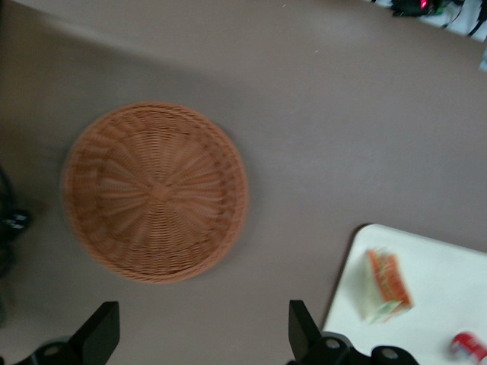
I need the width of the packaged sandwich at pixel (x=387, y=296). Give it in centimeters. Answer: 6.9 centimeters
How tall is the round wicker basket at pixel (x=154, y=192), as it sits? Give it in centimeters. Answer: 5.4 centimeters
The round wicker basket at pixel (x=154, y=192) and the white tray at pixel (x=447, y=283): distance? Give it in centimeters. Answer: 57.7 centimeters
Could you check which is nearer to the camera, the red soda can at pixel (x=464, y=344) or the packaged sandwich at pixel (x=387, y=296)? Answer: the packaged sandwich
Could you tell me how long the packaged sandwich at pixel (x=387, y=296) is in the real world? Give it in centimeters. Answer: 12.2 centimeters
